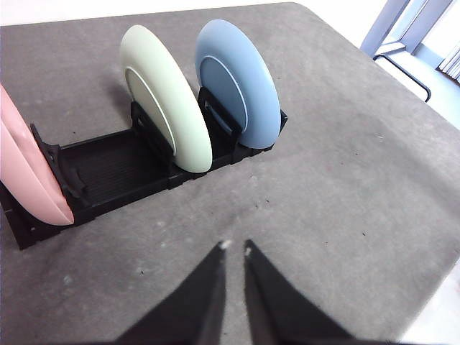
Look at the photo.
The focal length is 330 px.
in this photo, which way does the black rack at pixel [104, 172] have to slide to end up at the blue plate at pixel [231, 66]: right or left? Right
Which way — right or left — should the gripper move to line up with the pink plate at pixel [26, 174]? Left
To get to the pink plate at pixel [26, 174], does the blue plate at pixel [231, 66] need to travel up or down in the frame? Down
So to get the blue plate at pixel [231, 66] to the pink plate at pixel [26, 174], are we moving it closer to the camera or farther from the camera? Closer
